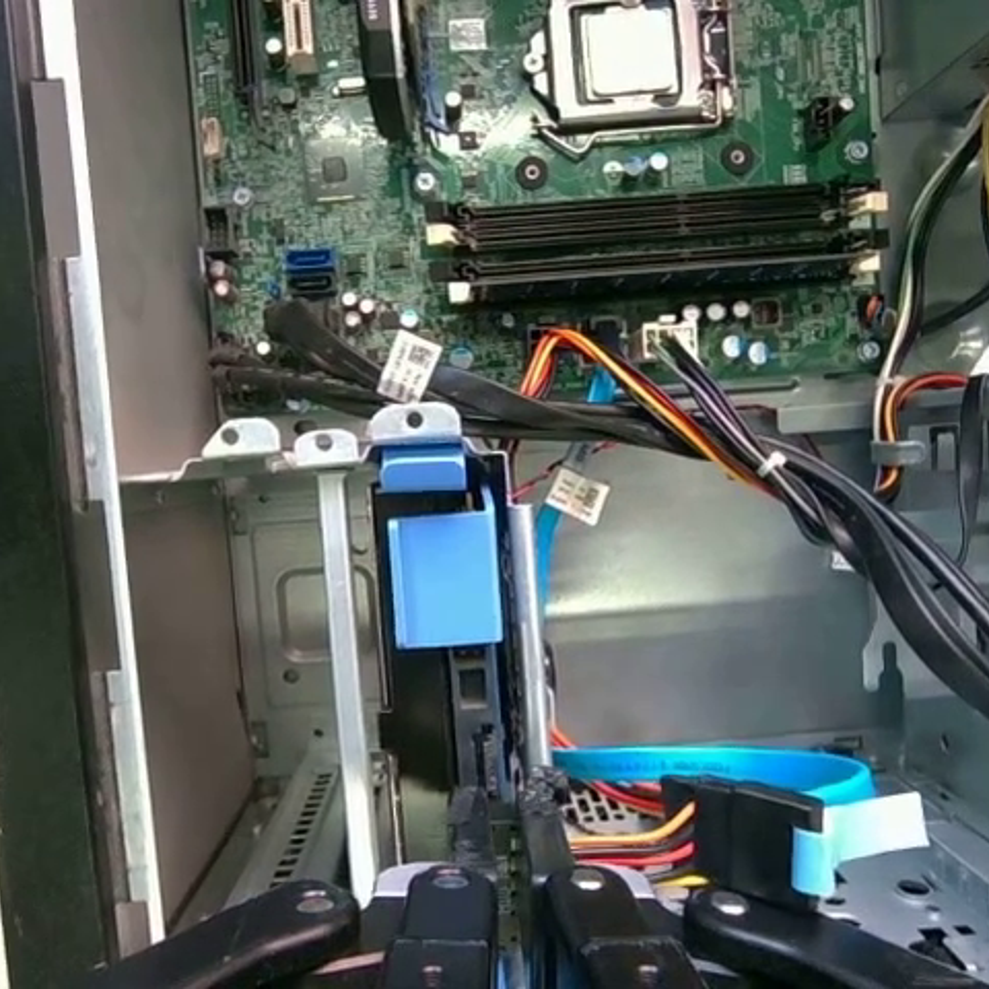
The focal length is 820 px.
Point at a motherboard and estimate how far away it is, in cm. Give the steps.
Position in the image: (466, 174)
Opposite edges: (202, 191), (878, 191)
Size in pixels = 878 - 202 = 676 px
True size ≈ 23.8 cm
Depth = focal length × true size / size in pixels = 820 × 23.8 / 676 = 28.9 cm
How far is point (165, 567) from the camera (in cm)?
23.8
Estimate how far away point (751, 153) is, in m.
0.294
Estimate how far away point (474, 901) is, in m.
0.110
